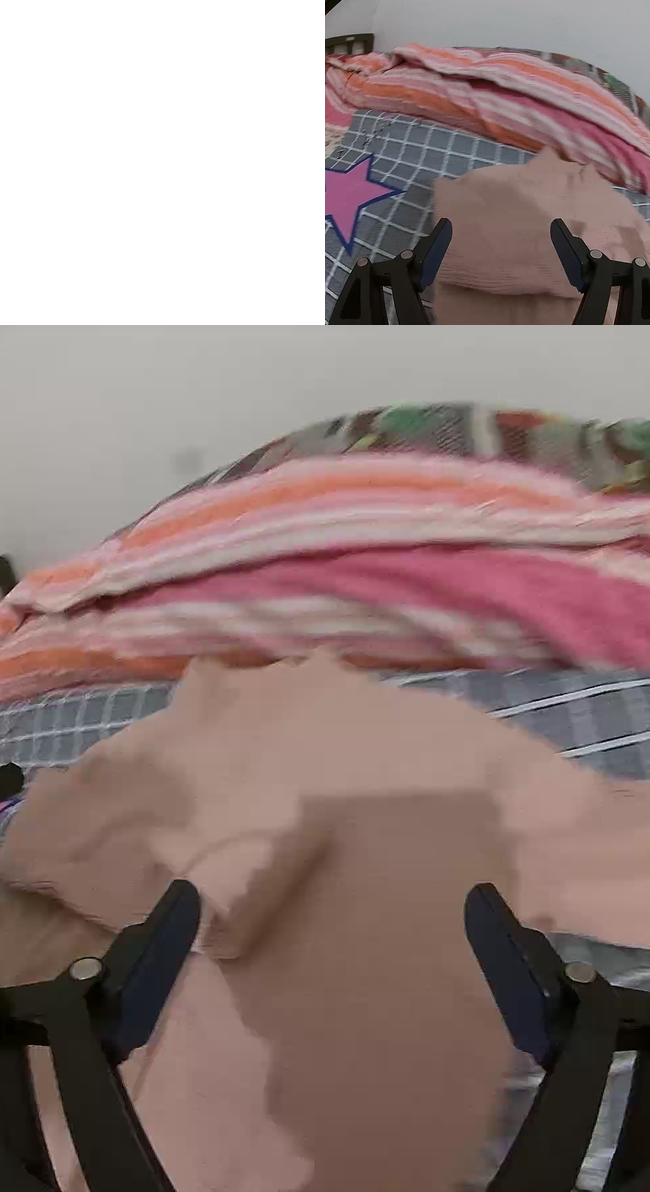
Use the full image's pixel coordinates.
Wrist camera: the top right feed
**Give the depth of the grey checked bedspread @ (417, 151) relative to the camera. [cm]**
Somewhere near 27.0 cm.

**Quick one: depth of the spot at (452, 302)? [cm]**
About 10.7 cm.

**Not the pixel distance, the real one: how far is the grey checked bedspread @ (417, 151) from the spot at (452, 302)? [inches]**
It comes to 9.1 in.

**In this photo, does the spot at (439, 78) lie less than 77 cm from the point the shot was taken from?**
Yes.

